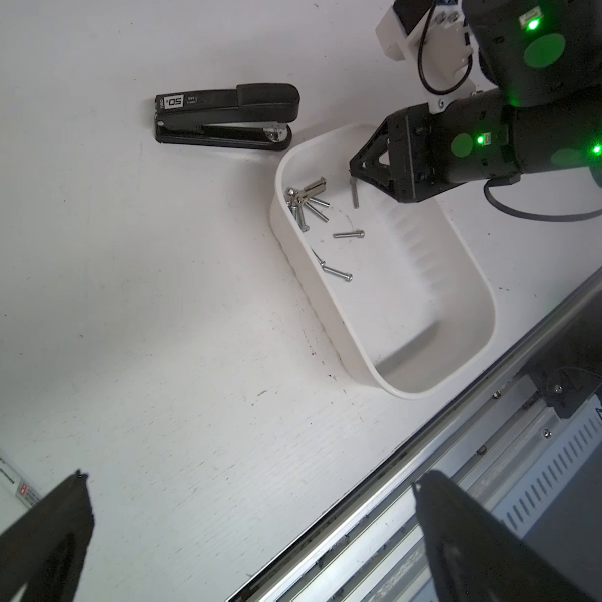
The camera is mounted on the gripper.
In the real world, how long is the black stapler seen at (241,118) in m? The physical length of the black stapler seen at (241,118) comes to roughly 0.143m.
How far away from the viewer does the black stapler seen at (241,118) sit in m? The black stapler seen at (241,118) sits 0.351m from the camera.
